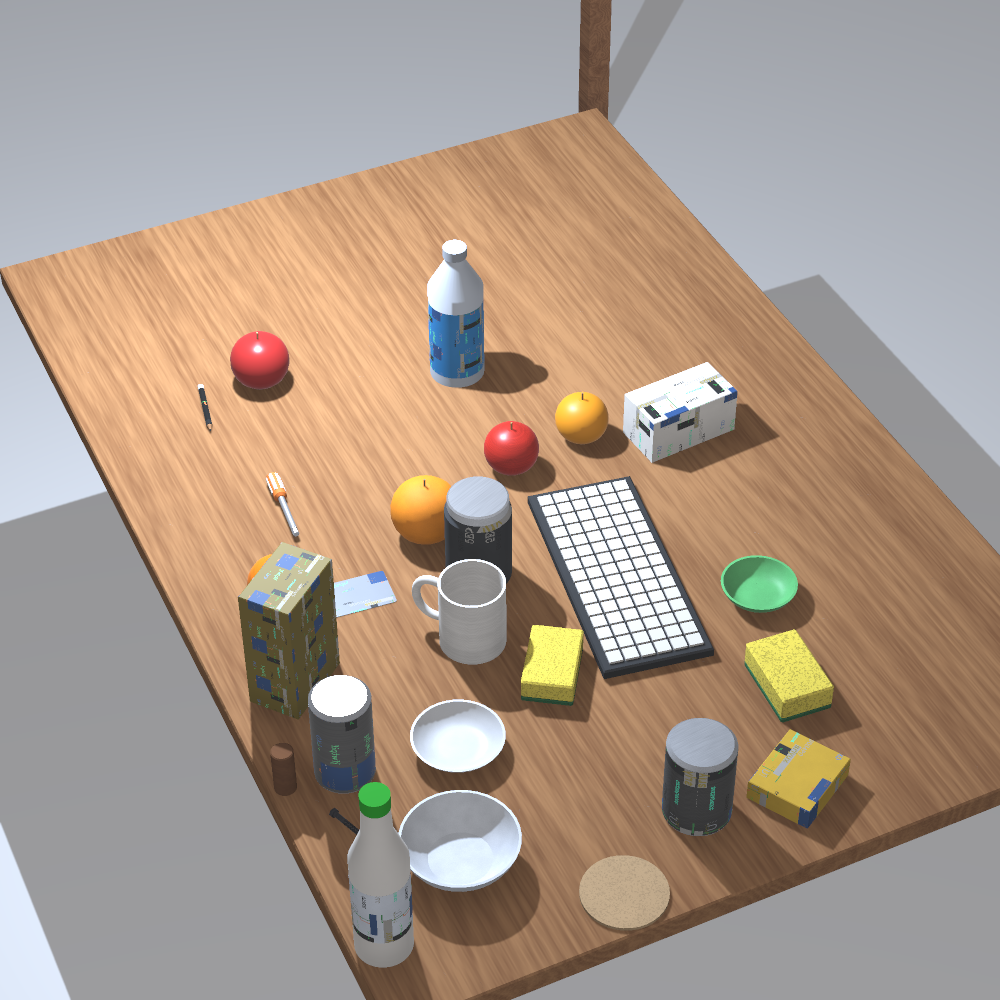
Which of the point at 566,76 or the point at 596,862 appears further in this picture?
the point at 566,76

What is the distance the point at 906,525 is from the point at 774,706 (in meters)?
0.349

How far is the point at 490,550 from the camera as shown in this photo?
261.5cm

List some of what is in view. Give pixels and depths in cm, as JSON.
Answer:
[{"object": "can", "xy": [342, 733], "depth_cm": 238.1}, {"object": "cylinder", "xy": [283, 769], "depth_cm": 241.8}]

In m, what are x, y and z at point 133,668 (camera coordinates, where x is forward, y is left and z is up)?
(3.565, 0.568, -0.261)

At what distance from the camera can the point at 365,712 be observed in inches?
93.72

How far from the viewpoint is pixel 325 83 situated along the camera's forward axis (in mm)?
4769

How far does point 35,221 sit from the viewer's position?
442.0 cm

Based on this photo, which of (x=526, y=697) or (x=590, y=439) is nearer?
(x=526, y=697)

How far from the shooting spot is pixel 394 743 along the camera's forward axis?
2.502 metres

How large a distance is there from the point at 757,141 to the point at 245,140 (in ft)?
3.366

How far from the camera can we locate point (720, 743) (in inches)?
92.74

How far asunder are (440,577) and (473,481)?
5.16 inches

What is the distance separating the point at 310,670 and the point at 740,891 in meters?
0.526

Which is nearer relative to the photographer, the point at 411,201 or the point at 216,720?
the point at 411,201

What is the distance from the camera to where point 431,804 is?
2401 mm

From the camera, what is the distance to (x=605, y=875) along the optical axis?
2.365 metres

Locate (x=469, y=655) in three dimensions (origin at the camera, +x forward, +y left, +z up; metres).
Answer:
(2.577, 0.034, -0.174)
